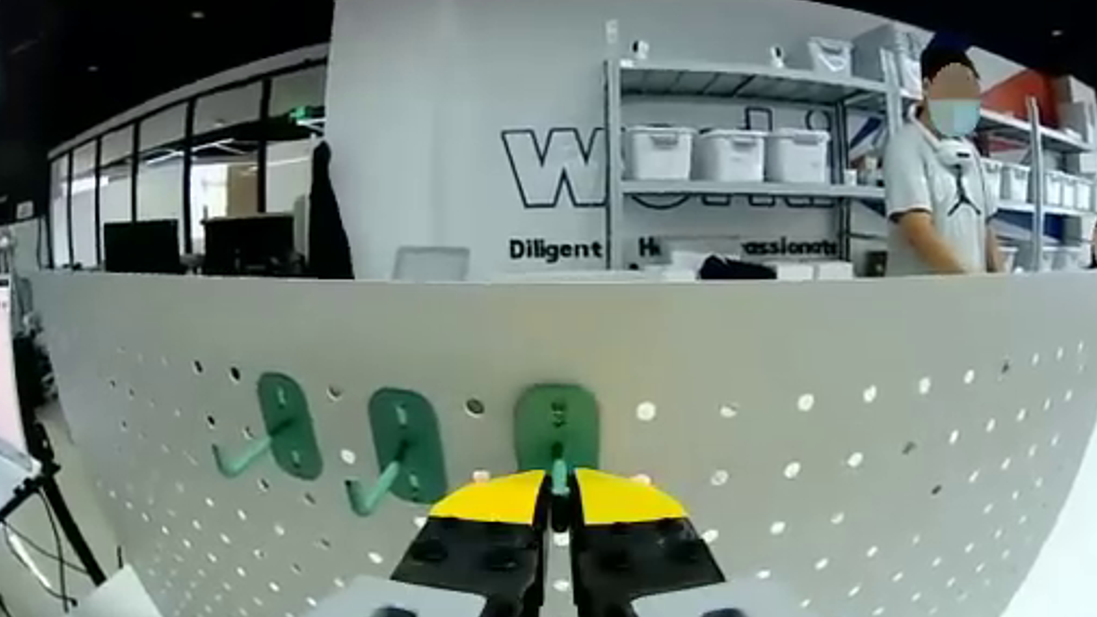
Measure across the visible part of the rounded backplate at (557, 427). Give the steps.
Physical size ≈ 2.6 cm
Edges: (513, 427), (600, 427)
Apparent size = 600 − 513 = 87 px
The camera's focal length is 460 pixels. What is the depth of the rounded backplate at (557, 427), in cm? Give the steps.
Distance = focal length × physical size ÷ apparent size = 460 × 2.6 ÷ 87 = 13.7 cm
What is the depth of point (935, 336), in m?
0.11
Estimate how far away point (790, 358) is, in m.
0.12
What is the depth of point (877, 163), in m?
2.06
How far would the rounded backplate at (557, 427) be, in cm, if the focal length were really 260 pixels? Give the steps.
Distance = focal length × physical size ÷ apparent size = 260 × 2.6 ÷ 87 = 7.8 cm
